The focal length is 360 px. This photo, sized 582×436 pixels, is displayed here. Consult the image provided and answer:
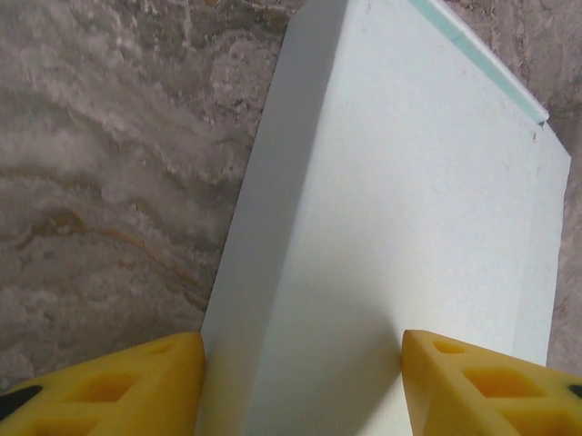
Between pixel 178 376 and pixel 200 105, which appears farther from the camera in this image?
pixel 200 105

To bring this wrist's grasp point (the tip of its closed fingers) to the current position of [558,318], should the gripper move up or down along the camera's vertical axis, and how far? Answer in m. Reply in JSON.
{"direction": "down", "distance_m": 0.034}

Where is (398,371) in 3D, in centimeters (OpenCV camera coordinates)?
(2.7, 4.1, 9.4)

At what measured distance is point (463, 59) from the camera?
0.362 feet

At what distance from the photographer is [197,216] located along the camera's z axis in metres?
0.107

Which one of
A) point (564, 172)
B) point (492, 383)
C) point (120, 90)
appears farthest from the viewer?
point (564, 172)

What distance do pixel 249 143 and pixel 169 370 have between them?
71 millimetres

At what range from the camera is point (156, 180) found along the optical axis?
100 mm

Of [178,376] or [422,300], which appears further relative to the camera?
[422,300]

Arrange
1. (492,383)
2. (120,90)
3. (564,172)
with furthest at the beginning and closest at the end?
(564,172) > (120,90) > (492,383)

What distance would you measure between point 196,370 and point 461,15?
0.662 feet

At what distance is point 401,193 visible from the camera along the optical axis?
0.312 feet

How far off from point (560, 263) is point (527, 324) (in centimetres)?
14.7

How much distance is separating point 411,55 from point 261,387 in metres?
0.091

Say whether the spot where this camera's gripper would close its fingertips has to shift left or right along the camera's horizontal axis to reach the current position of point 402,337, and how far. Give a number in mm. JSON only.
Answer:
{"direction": "right", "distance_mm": 27}

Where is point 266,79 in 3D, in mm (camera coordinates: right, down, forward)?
(-10, -47, 120)

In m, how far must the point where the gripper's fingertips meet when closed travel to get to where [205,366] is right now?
0.025

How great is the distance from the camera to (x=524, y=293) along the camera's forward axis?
0.133 m

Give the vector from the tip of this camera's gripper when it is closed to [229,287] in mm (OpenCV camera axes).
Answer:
(-19, -16, 4)

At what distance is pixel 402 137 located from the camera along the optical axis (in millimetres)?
95

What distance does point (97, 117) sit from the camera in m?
0.092

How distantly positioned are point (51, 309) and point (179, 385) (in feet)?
0.128

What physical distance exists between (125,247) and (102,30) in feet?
0.189

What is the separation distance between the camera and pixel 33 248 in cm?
8.5

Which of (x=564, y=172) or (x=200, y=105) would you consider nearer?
(x=200, y=105)

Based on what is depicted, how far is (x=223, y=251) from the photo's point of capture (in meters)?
0.111

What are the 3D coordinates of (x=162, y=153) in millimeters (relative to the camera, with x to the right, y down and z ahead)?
(-38, -18, 101)
